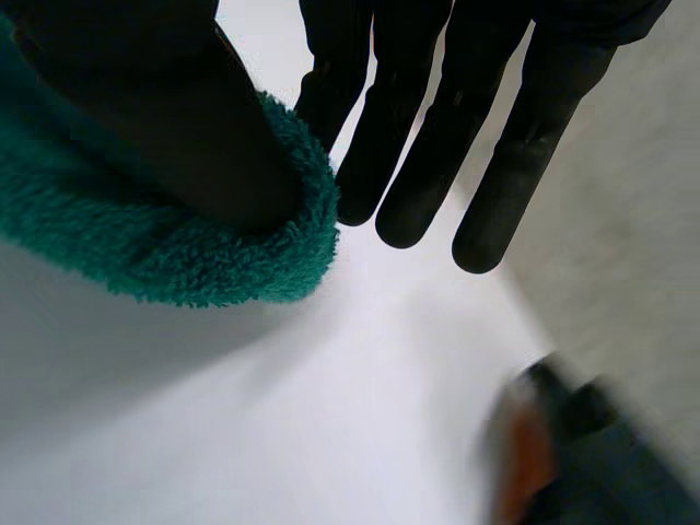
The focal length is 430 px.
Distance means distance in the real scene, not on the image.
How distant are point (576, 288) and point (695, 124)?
24.4cm

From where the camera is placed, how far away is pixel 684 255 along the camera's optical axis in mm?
547

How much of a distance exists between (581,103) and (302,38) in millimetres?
378

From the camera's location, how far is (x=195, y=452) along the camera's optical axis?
0.514ft

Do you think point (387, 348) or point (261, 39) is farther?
point (261, 39)

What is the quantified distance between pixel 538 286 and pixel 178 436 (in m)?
0.594

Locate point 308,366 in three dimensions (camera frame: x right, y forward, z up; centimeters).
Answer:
(-1.9, 22.2, -5.6)

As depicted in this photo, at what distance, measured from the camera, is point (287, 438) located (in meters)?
0.191

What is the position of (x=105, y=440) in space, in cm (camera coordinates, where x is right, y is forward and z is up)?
(-7.7, 13.6, -5.8)

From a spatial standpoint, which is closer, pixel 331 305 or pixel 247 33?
pixel 331 305

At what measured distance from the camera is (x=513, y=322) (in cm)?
55.8

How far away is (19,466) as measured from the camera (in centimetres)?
11.8

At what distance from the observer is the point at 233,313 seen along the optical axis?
19.9 cm

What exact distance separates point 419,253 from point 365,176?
0.283 m

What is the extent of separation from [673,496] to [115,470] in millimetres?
284

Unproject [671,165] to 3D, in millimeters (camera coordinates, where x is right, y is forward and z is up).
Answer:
(406, 533, 117)

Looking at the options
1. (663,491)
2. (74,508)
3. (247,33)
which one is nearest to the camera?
(74,508)

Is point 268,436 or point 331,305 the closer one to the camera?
point 268,436

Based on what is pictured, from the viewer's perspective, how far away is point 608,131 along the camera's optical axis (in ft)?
1.822

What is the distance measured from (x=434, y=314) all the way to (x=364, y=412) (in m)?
0.151

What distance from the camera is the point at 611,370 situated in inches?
24.22

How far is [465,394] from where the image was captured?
34.5 centimetres

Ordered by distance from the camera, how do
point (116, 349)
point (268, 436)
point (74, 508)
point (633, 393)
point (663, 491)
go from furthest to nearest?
point (633, 393) > point (663, 491) > point (268, 436) > point (116, 349) > point (74, 508)
